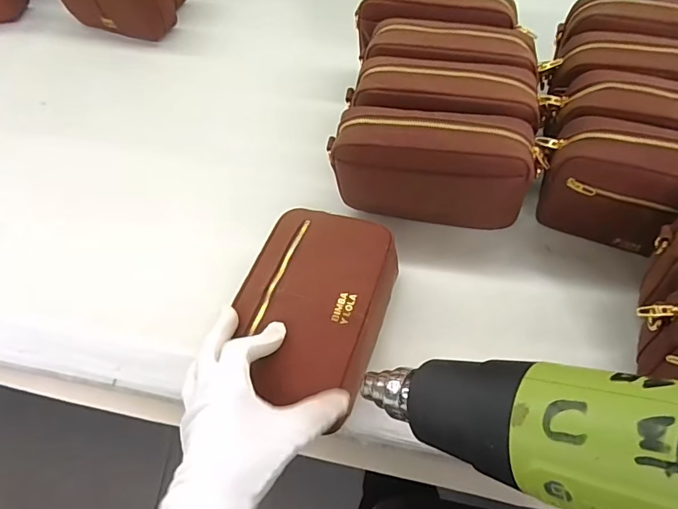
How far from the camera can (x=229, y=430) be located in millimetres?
314

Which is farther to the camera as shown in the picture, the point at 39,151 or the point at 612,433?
the point at 39,151

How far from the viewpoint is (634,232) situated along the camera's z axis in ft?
1.34

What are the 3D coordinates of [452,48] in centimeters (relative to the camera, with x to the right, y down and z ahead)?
(11.8, -21.3, 46.0)

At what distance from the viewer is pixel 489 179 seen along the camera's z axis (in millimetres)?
399

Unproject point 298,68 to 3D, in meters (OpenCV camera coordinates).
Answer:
(-0.064, -0.305, 0.757)

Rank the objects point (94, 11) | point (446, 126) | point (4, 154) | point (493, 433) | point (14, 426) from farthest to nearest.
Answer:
point (14, 426) → point (94, 11) → point (4, 154) → point (446, 126) → point (493, 433)

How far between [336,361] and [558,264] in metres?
0.26

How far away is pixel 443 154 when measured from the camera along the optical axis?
391 mm

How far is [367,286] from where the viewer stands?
39.0cm

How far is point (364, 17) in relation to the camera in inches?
21.03

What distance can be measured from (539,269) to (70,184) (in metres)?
0.62

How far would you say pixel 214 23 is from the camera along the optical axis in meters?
0.76

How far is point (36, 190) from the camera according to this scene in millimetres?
635

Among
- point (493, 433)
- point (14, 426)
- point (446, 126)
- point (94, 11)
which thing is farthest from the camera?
point (14, 426)

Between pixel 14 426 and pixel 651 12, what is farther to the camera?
pixel 14 426

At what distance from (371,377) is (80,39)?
0.74m

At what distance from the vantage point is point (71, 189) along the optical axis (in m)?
0.66

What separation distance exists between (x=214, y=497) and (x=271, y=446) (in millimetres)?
43

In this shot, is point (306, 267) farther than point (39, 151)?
No

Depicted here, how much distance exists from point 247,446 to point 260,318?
0.11 metres

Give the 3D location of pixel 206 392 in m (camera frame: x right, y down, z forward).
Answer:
(-0.094, 0.099, 0.337)

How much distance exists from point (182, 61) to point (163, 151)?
0.15m
